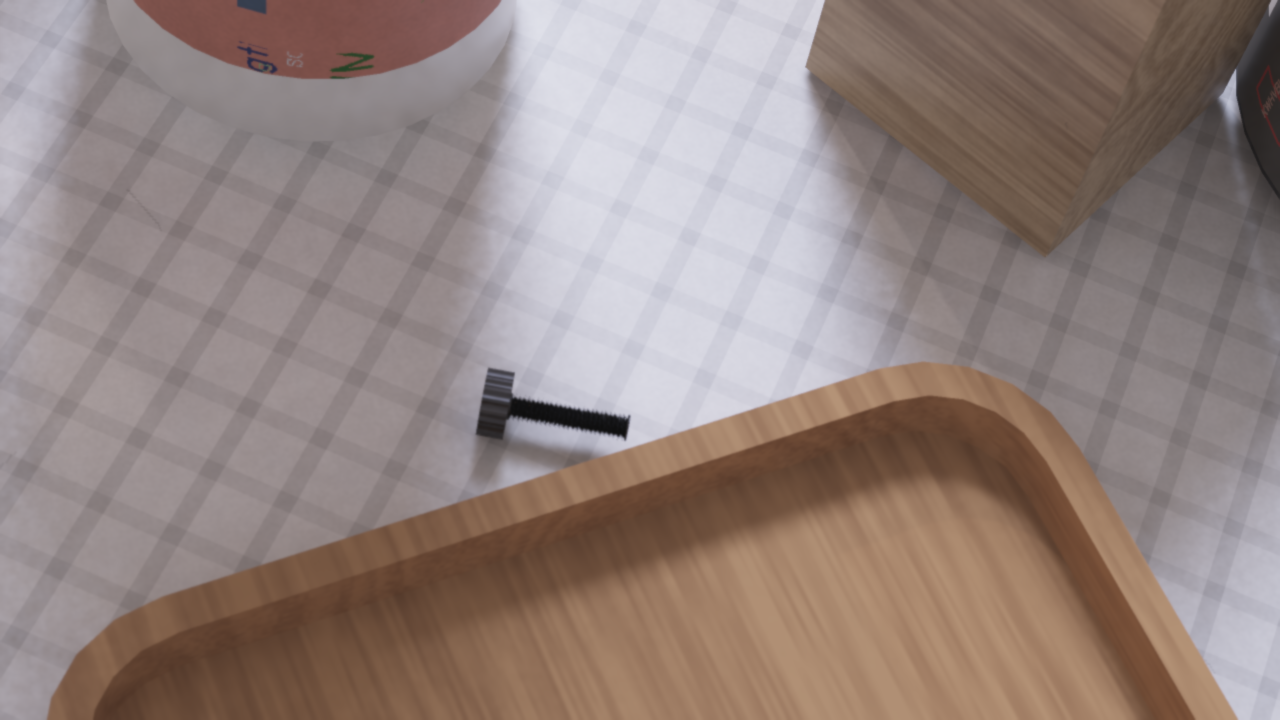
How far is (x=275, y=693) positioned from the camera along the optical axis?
0.325m

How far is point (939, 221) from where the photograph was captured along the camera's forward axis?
0.383 metres

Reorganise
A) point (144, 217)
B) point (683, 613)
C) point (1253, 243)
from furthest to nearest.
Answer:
point (1253, 243) > point (144, 217) > point (683, 613)

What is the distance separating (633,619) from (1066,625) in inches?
2.36

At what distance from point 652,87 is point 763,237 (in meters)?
0.032

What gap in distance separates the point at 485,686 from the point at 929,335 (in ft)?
0.293

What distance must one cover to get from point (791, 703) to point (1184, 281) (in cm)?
9.9

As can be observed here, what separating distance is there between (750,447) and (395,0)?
8.0 cm

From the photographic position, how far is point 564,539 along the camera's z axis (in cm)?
34.2

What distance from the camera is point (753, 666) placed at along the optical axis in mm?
336

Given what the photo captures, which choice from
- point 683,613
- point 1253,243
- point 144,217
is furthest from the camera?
point 1253,243

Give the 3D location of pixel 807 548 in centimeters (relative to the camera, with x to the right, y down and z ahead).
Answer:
(2.3, 2.6, 34.6)

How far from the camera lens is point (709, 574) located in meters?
0.342

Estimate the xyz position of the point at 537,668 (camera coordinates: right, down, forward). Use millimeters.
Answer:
(-14, 41, 331)

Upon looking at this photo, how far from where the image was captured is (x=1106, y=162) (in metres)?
0.370

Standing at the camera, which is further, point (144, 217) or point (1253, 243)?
point (1253, 243)

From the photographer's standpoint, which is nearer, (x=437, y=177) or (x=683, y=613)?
(x=683, y=613)

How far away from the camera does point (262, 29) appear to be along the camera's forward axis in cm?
35.5

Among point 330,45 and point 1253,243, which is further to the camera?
point 1253,243

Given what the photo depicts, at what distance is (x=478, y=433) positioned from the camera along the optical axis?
1.144 ft

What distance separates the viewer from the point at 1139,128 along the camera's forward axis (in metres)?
0.372

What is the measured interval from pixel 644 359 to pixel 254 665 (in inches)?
2.92

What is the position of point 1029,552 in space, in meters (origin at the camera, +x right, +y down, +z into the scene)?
(0.054, 0.027, 0.351)
